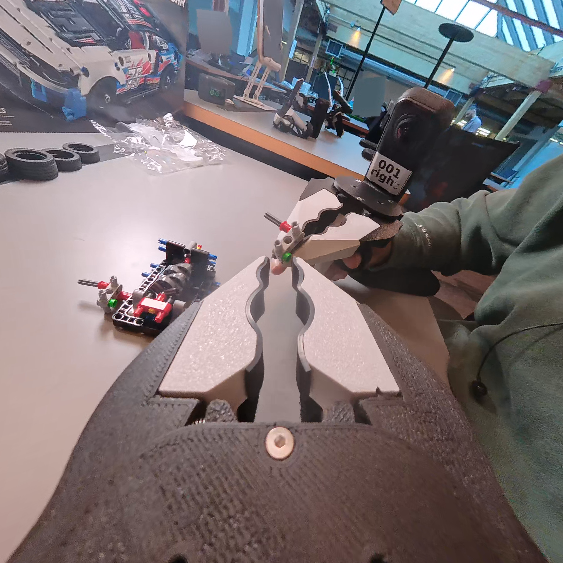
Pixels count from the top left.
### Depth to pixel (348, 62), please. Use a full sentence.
Pixel (348, 62) appears at a camera distance of 4988 mm.

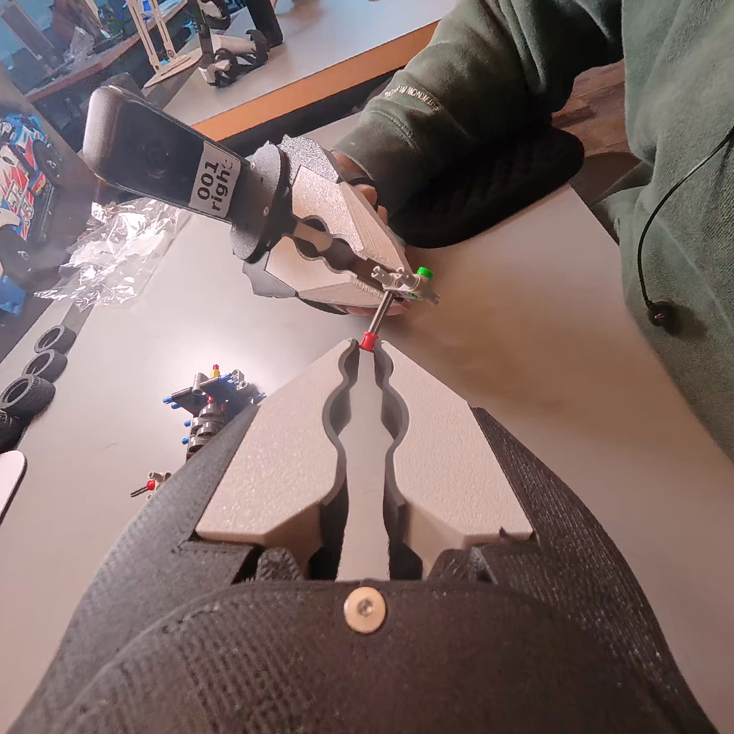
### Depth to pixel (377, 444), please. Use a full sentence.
Pixel (377, 444) appears at a camera distance of 226 mm.

